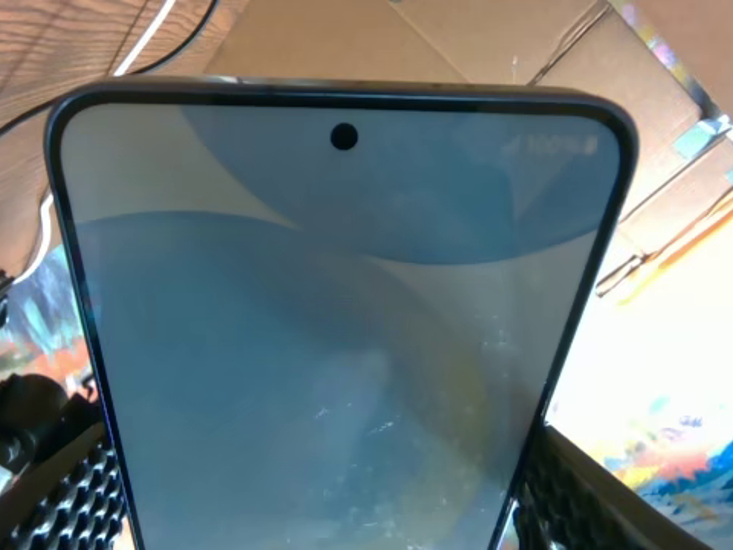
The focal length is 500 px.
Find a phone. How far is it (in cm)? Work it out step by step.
Location: (336, 237)
Edges: (81, 313), (579, 313)
Size in the image = 579 - 81 = 498 px
Real size ≈ 7.3 cm
Depth = focal length · real size / size in the image = 500 · 7.3 / 498 = 7.3 cm
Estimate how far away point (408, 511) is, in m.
0.094
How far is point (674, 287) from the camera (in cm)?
94.1
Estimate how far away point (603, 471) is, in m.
0.083
